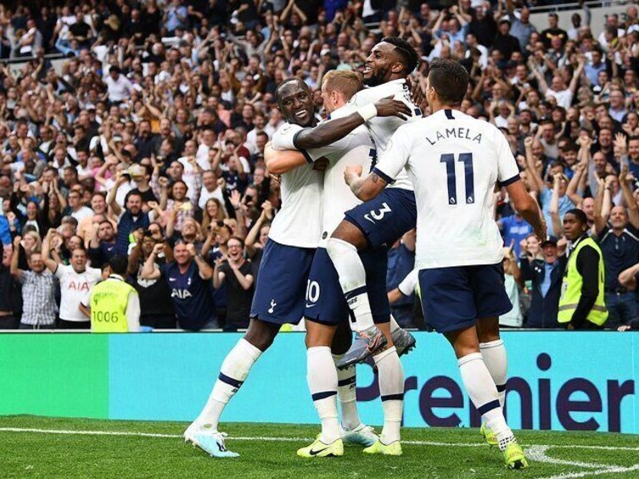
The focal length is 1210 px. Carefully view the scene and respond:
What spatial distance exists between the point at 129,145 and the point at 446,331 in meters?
13.8

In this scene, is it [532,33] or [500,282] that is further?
[532,33]

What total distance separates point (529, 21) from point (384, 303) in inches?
563

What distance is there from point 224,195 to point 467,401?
6535 millimetres

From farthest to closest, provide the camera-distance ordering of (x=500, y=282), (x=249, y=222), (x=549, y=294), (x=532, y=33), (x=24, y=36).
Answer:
1. (x=24, y=36)
2. (x=532, y=33)
3. (x=249, y=222)
4. (x=549, y=294)
5. (x=500, y=282)

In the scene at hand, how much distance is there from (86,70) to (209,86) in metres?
4.59

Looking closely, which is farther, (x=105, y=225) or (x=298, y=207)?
(x=105, y=225)

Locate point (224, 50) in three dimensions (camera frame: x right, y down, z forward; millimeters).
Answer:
(-1797, -3577, 22837)

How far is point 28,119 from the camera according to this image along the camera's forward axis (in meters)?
24.2

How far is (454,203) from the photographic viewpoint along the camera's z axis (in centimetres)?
679

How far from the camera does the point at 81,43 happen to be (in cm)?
2787

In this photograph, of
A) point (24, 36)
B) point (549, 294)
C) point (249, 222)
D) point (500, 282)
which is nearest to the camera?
point (500, 282)

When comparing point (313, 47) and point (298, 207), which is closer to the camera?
point (298, 207)

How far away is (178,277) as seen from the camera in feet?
48.2

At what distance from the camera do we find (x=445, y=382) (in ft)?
38.6

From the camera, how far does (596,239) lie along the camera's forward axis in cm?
1332

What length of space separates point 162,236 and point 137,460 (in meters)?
8.23

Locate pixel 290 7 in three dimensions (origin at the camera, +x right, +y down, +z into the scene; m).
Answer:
(-0.57, -4.59, 23.86)

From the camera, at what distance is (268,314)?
7537 millimetres

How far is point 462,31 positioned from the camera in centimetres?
2019

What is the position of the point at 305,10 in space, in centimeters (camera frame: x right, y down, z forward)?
(-28, -449, 2369)

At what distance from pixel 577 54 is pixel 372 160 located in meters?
11.2

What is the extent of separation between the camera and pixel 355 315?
7206 millimetres
